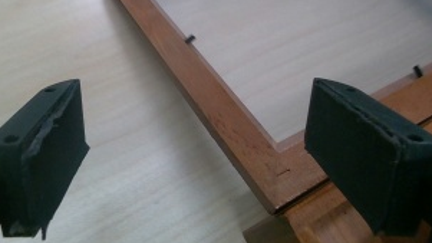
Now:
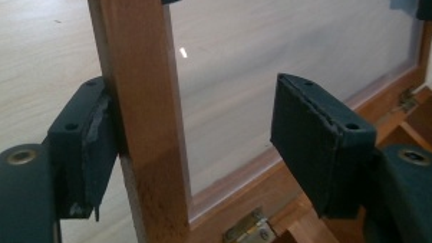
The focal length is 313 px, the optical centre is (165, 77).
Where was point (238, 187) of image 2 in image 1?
hidden
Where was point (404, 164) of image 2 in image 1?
on the gripper
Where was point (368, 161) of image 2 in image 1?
on the gripper
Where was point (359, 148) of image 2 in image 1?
on the gripper
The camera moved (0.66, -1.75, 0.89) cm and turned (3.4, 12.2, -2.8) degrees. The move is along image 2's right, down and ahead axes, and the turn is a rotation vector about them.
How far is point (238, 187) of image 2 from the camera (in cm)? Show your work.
Match in image 1: hidden, so can't triangulate
Depth ~ 12.1 cm
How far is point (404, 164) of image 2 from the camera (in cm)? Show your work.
Match in image 1: it moves with the camera, so can't triangulate
Depth ~ 6.3 cm
